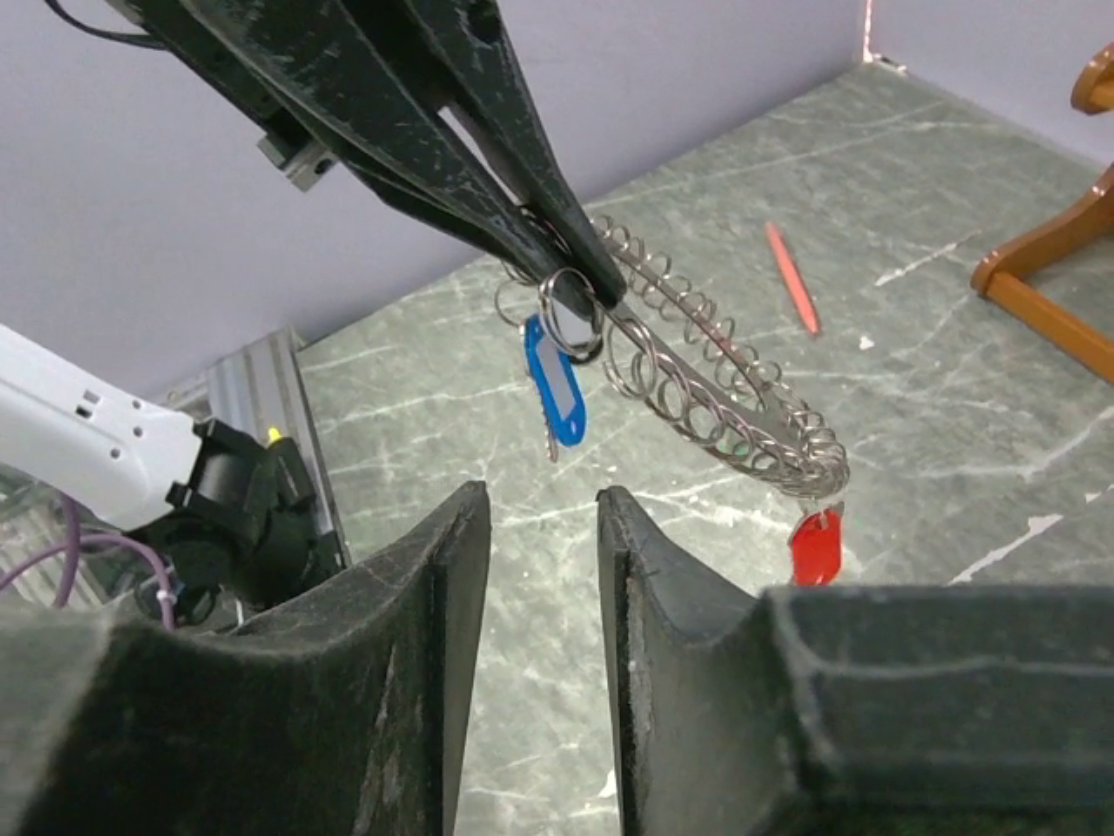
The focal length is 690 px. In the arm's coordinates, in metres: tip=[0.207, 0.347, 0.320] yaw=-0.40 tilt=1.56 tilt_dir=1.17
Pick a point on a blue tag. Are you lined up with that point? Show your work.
Blue tag: pixel (550, 366)
Where the gripper would land if it went straight down: (700, 776)
Offset right in the image ≈ -0.014 m
Offset up in the image ≈ 0.073 m
Image right, in the arm's axes = (cos(yaw), sin(yaw)) = (cos(-0.40), sin(-0.40)) = (0.921, -0.389)
Image up, in the arm's axes = (-sin(yaw), cos(yaw)) = (0.389, 0.921)
Move = offset right × image right + offset up × image up = -0.014 × (0.921, -0.389) + 0.073 × (0.389, 0.921) = (0.016, 0.073) m
Goal = tip + move = (0.207, 0.347) + (0.016, 0.073) = (0.223, 0.420) m
Length of the move = √(0.016² + 0.073²) = 0.075 m
Lined up (within 0.02 m)? 0.075 ≥ 0.02, so no
